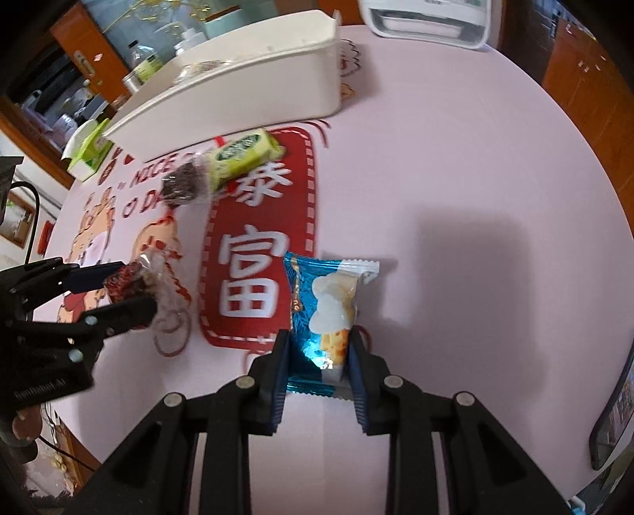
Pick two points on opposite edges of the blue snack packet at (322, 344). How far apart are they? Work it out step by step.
Real span ≈ 6.6 cm
Edge pixels: (317, 394), (331, 260)
Span in pixels = √((331 − 317)² + (394 − 260)²) = 135 px
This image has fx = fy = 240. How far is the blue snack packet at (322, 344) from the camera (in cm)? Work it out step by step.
Depth = focal length × real span / span in pixels = 240 × 6.6 / 135 = 11.7 cm
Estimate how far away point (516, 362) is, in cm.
11.3
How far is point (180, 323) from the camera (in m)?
0.166
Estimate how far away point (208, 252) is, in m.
0.182
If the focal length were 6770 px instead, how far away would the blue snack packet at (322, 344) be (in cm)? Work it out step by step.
Depth = focal length × real span / span in pixels = 6770 × 6.6 / 135 = 331.0 cm
